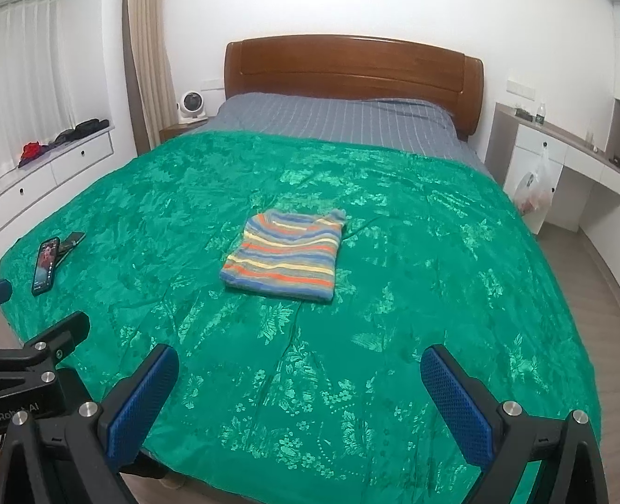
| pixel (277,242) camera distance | 0.54 m. |
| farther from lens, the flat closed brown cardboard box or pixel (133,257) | Not in view. |
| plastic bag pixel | (536,195) |
